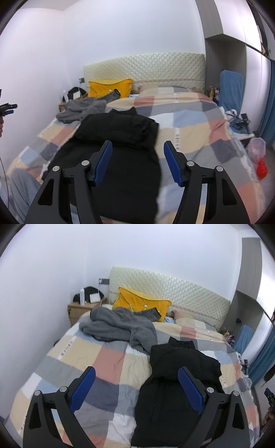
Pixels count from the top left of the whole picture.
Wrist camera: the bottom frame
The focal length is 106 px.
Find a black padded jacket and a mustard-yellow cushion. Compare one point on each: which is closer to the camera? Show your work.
Black padded jacket: at (173, 389), depth ≈ 44.5 cm
Mustard-yellow cushion: at (142, 301), depth ≈ 114.3 cm
Comparison: 44.5 < 114.3
Closer: black padded jacket
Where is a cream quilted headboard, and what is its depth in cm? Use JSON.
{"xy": [180, 292], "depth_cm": 114.3}
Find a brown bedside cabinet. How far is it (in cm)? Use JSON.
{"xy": [77, 310], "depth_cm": 110.9}
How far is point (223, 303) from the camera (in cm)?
105.9
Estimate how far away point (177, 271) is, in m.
1.051
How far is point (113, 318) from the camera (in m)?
0.792
